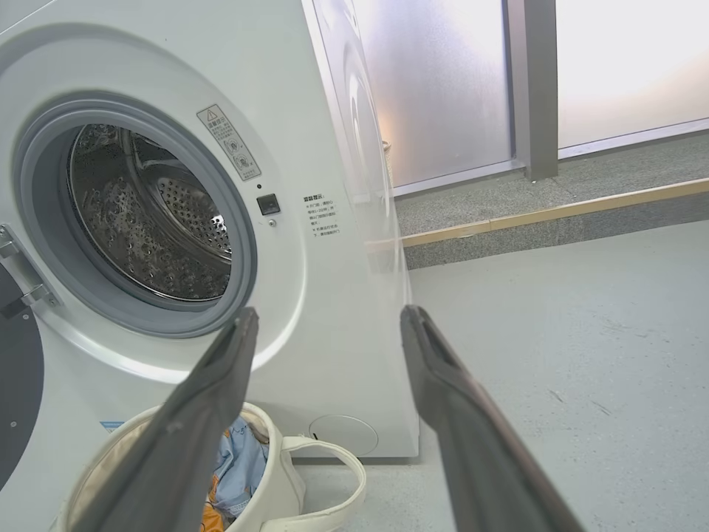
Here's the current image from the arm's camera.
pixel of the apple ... not in the image
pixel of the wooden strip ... (x=597, y=202)
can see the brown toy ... false
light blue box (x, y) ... no light blue box visible
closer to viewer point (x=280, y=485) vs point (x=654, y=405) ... point (x=280, y=485)
